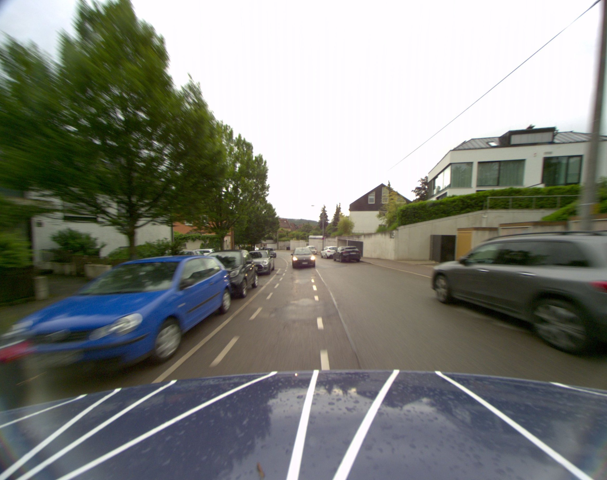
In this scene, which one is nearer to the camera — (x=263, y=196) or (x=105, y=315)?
(x=105, y=315)

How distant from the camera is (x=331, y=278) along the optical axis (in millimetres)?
12005

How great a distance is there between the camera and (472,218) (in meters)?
18.1

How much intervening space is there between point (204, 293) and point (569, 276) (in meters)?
5.95

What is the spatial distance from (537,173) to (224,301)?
30926mm

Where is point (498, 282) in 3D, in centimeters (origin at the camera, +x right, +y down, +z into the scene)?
(351, 76, 402)

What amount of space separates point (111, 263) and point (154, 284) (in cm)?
726

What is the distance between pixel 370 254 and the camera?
83.9ft

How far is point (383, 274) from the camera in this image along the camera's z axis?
1255 centimetres

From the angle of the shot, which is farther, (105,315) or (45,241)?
(45,241)

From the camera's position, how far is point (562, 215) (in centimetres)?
1367

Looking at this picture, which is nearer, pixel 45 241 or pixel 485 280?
pixel 485 280

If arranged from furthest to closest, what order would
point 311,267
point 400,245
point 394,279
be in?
point 400,245, point 311,267, point 394,279

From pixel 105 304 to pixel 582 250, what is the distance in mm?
6752

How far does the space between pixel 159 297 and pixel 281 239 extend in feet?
238

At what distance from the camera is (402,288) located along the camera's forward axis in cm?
868

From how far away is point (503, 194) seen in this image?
17.3 m

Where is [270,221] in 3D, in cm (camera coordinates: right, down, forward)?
(-481, -265, 3659)

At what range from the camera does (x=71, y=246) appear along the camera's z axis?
1074cm

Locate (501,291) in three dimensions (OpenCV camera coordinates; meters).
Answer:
(3.51, 0.90, 3.95)

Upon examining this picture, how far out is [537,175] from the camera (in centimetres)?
2232

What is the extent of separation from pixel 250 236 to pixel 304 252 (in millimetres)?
19454

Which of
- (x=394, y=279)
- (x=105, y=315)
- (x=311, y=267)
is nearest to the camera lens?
(x=105, y=315)
